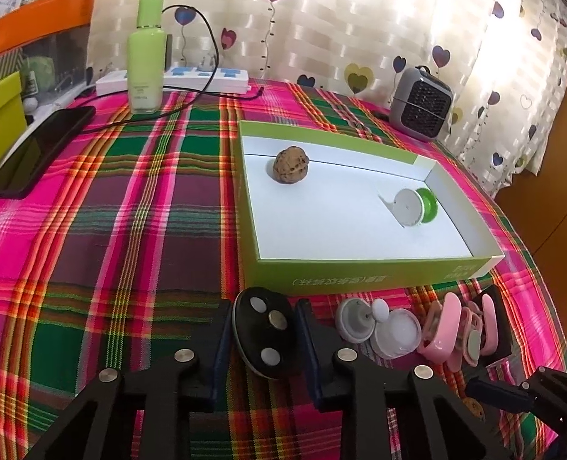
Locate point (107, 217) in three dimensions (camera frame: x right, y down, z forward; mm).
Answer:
(-122, -10, 147)

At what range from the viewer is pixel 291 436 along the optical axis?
90 mm

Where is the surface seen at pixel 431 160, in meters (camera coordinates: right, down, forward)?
(0.181, -0.085, 0.267)

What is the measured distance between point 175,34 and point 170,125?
33.0 centimetres

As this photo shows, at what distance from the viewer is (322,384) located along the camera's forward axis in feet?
0.22

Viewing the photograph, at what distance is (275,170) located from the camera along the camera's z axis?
201 millimetres

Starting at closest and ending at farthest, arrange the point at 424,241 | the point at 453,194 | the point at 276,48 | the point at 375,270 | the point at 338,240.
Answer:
the point at 375,270, the point at 338,240, the point at 424,241, the point at 453,194, the point at 276,48

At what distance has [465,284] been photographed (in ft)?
0.61

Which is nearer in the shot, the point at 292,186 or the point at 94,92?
the point at 292,186

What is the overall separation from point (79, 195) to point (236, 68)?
42.8cm

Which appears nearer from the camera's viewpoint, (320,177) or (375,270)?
(375,270)

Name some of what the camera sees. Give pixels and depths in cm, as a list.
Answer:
- green-and-white spool [416, 206]: 19.6 cm
- black oval disc [264, 337]: 10.5 cm
- green box [368, 279]: 14.1 cm
- green bottle [146, 55]: 20.7 cm
- round white lid [397, 333]: 12.1 cm

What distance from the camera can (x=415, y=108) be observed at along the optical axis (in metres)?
0.38

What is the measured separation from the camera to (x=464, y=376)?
12.6cm

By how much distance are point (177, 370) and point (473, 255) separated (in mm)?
279

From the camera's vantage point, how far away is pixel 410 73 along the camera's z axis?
1.153 feet

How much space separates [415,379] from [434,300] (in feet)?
0.39

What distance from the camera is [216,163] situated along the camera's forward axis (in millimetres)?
211
